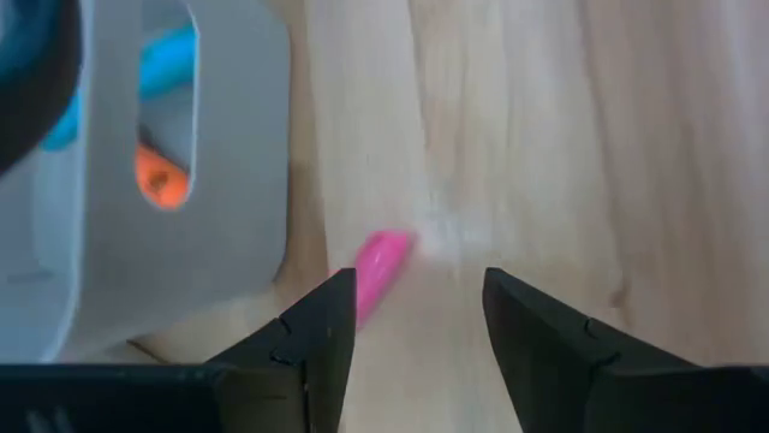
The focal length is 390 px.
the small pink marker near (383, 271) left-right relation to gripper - left
